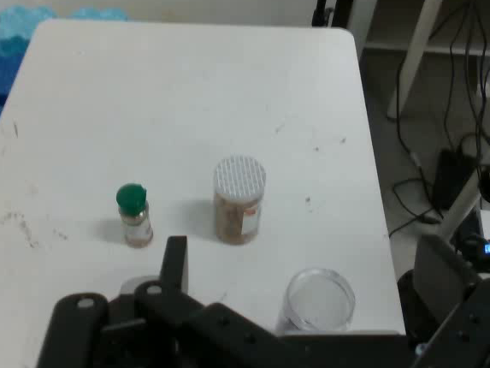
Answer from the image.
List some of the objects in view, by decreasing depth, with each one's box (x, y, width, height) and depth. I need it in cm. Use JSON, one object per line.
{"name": "black power adapter", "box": [432, 150, 44, 60], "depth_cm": 142.1}
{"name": "blue foam block", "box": [70, 8, 58, 13], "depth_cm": 110.7}
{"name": "small green-capped bottle", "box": [116, 183, 37, 64], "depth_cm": 62.1}
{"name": "clear plastic container", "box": [214, 156, 52, 88], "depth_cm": 61.6}
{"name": "clear plastic container", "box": [276, 269, 79, 66], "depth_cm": 48.1}

